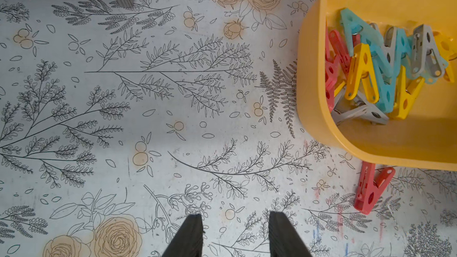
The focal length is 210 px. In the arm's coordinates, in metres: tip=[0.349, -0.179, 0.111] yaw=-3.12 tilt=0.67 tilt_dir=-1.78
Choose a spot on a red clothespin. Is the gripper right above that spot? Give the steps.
Red clothespin: at (370, 189)
Spot straight below the gripper: (212, 181)
Gap right in the image ~ 0.152 m
Gap up in the image ~ -0.010 m
Image right, in the arm's axes = (cos(yaw), sin(yaw)) = (cos(-3.12), sin(-3.12)) = (-1.000, -0.022)
Image up, in the arm's axes = (-sin(yaw), cos(yaw)) = (0.022, -1.000)
Move = gap right * image right + gap up * image up = 0.152 * (-1.000, -0.022) + (-0.010) * (0.022, -1.000) = (-0.152, 0.007) m
New position = tip + move = (0.349, -0.179) + (-0.152, 0.007) = (0.197, -0.172) m
Length of the move = sqrt((-0.152)**2 + 0.007**2) = 0.152 m
Lined up (within 0.02 m)? 0.152 >= 0.02, so no
